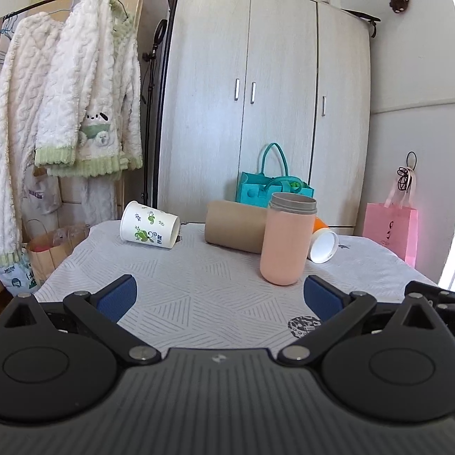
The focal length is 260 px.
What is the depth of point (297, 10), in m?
0.93
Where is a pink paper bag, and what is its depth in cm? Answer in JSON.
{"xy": [390, 225], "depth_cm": 93.2}
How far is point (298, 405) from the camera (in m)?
0.04
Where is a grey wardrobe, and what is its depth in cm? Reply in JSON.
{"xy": [258, 73], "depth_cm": 100.8}
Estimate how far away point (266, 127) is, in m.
1.08
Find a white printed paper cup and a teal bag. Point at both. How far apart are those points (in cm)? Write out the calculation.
White printed paper cup: at (145, 225), depth ~ 37.8 cm
Teal bag: at (256, 188), depth ~ 93.7 cm
Offset across the image ~ 27.0 cm
Depth offset = 93.7 - 37.8 = 55.9 cm
Total distance = sqrt(offset across the image**2 + depth offset**2) = sqrt(27.0**2 + 55.9**2) = 62.1 cm
